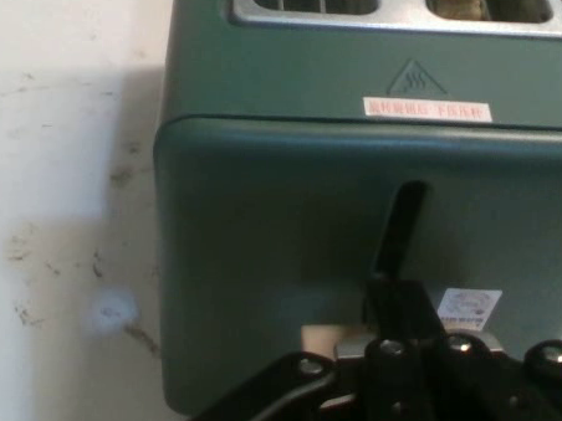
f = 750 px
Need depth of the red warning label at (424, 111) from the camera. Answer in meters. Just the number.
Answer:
0.179
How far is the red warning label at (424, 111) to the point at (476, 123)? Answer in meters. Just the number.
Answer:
0.012
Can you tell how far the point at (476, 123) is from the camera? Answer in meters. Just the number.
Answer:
0.179
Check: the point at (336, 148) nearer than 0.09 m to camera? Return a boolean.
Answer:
False
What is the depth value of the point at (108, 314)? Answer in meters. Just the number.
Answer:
0.316
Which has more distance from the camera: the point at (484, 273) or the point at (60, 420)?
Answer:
point at (60, 420)
